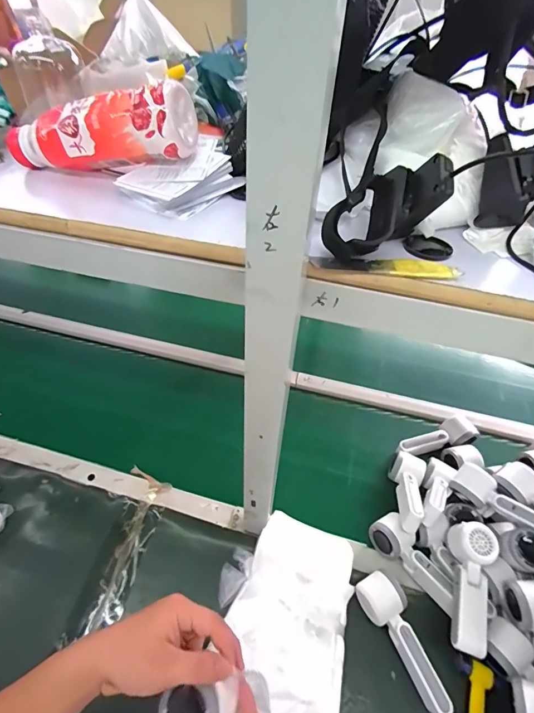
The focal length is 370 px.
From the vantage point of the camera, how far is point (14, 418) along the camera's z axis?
90.9 centimetres

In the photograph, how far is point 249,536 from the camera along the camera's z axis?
25.69 inches

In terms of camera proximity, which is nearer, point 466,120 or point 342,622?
point 466,120

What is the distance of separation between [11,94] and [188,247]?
1.333 feet

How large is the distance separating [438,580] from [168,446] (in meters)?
0.545

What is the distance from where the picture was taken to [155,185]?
0.340 meters

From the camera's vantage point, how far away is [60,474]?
0.721m

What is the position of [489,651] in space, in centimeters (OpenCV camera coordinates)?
(30.6, 40.4, 55.1)

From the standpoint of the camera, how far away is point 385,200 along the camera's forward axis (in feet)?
0.928

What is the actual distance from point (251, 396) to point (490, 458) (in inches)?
25.75

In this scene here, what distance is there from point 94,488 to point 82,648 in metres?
0.402

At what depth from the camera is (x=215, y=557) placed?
63.6 cm

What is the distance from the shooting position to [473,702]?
0.542 m

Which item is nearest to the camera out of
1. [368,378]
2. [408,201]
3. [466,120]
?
[408,201]

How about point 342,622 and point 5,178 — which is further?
point 342,622

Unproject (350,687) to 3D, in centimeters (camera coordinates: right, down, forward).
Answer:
(11.5, 45.9, 55.2)

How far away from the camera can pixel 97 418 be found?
0.866m

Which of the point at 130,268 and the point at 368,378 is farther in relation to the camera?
the point at 368,378

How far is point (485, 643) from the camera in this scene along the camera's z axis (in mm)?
552

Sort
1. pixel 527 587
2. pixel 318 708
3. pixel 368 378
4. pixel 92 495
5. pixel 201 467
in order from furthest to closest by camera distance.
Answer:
pixel 368 378
pixel 201 467
pixel 92 495
pixel 527 587
pixel 318 708

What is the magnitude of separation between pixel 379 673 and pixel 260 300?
0.597m

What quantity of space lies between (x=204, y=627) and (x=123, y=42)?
2.664 ft

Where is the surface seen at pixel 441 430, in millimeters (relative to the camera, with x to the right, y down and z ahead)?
(354, 148, 787)
